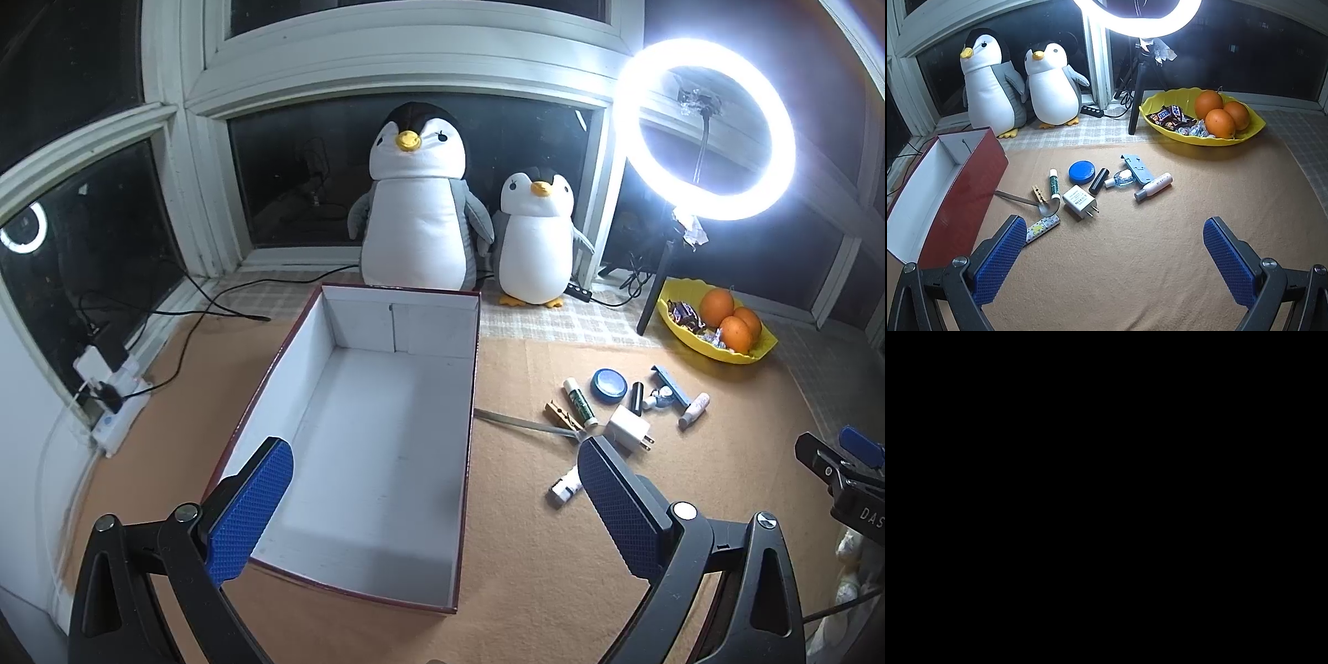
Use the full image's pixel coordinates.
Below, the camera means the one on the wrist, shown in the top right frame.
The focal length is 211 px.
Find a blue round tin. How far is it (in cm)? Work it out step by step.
Position in the image: (1081, 171)
Edge pixels: (1068, 173), (1095, 173)
Apparent size = 1095 − 1068 = 27 px
Actual size ≈ 5.1 cm
Distance from the camera = focal length × actual size ÷ apparent size = 211 × 5.1 ÷ 27 = 39.9 cm
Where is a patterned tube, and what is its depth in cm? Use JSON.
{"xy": [1042, 228], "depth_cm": 30.5}
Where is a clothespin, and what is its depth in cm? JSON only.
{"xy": [1039, 193], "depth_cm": 35.9}
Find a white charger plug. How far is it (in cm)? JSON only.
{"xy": [1079, 200], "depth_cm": 32.7}
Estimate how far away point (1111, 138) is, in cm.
47.3
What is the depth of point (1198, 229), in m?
0.30
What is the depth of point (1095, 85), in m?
0.53
